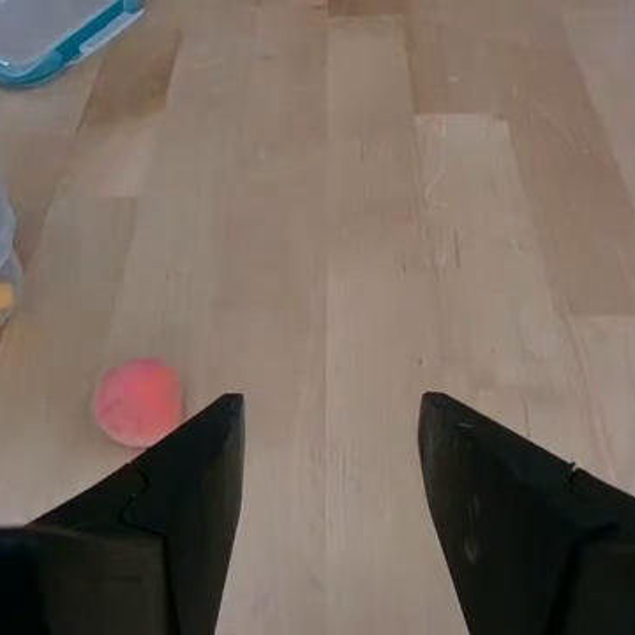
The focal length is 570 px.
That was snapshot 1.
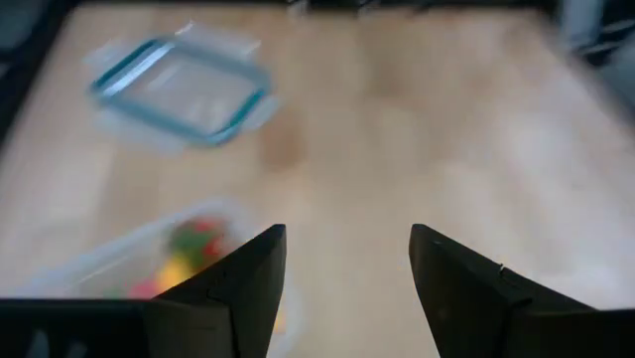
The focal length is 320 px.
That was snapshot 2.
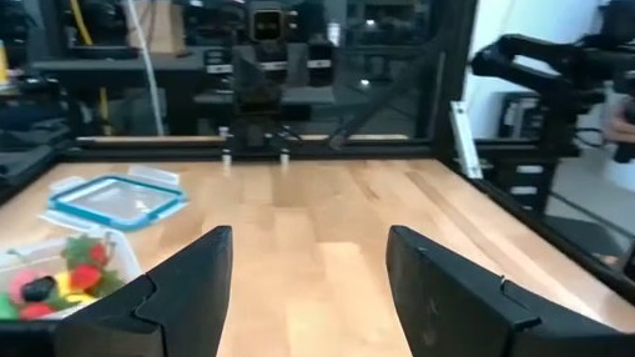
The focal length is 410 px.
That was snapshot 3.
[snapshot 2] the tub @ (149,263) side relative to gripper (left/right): Left.
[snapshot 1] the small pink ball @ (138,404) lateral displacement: Left 6.2 centimeters.
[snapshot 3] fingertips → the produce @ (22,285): 31.1 centimeters.
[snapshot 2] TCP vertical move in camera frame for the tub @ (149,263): Down.
